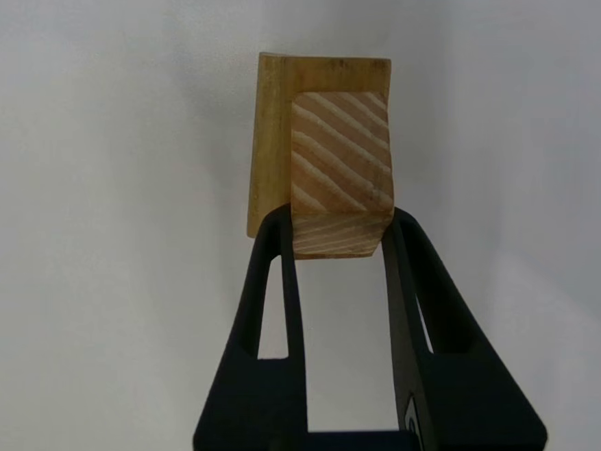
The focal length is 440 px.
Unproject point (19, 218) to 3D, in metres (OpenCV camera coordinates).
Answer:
(-0.113, -0.002, 0.179)

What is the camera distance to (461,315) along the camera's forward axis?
0.086 meters

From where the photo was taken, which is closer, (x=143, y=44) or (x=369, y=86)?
(x=369, y=86)

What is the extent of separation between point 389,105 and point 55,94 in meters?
0.122

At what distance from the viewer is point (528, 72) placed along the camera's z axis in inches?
6.47

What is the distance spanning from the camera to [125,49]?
0.157 meters

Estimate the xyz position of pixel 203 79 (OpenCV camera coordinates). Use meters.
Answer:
(-0.035, -0.052, 0.161)

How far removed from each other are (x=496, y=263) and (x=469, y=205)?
1.27 inches

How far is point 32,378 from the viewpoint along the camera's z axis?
0.209 m

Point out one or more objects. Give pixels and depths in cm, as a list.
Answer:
- triangular block [340,172]: 10.6 cm
- rectangular block [268,144]: 12.6 cm

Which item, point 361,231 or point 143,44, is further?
point 143,44

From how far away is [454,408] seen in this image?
6.7cm

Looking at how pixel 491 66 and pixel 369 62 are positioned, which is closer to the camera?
pixel 369 62

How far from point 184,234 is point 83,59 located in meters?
0.073

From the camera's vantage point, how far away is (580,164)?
17.8 centimetres

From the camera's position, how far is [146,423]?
8.75 inches

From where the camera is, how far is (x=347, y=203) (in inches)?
4.14

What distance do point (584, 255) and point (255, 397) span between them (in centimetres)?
18.4
